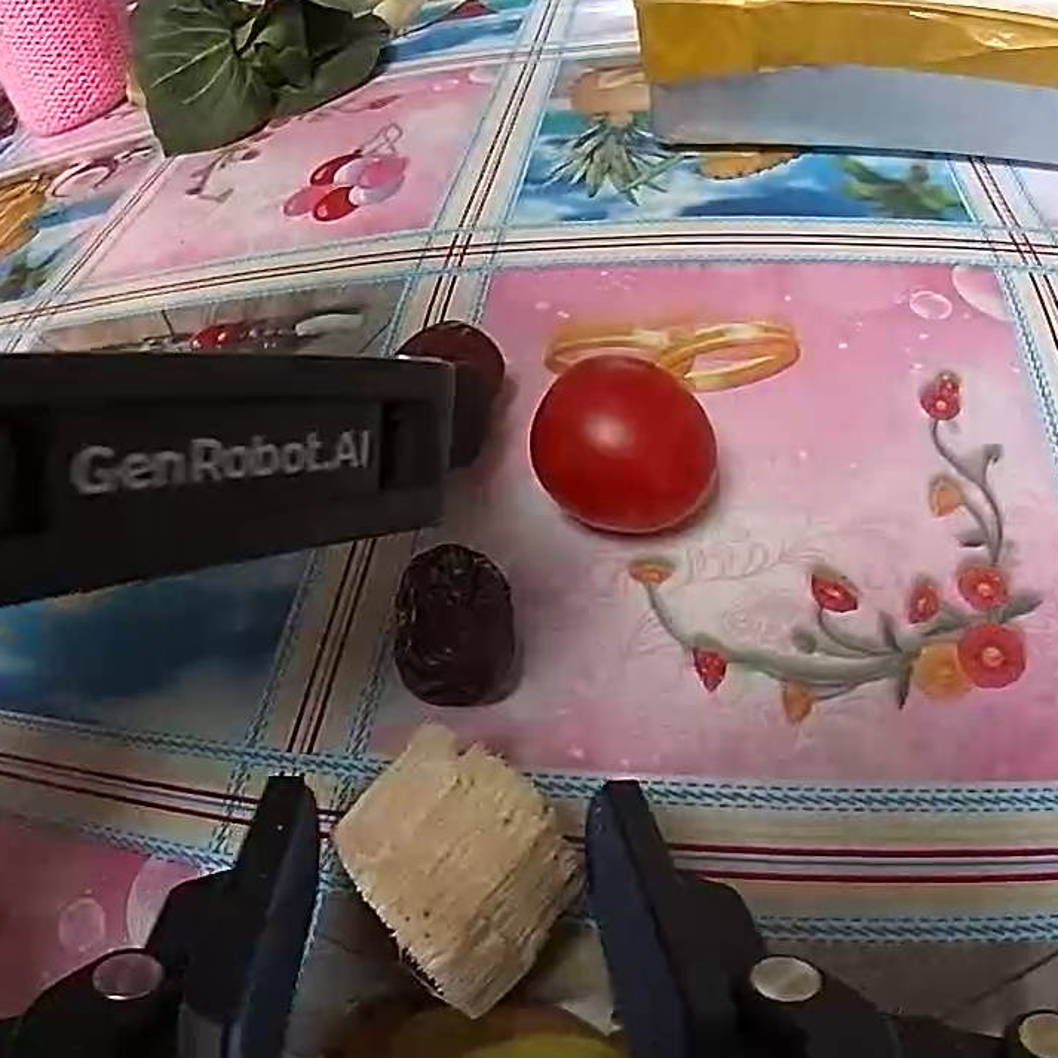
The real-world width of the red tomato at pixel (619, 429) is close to 3.1 centimetres.
